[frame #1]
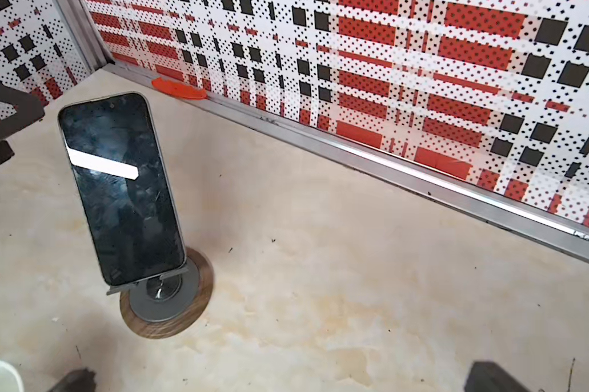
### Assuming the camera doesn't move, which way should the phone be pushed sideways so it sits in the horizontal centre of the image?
right

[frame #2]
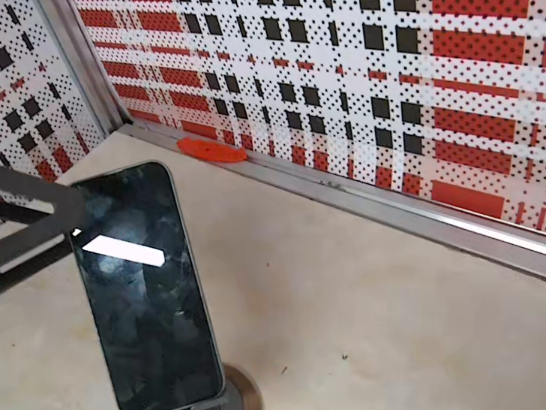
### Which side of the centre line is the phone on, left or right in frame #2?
left

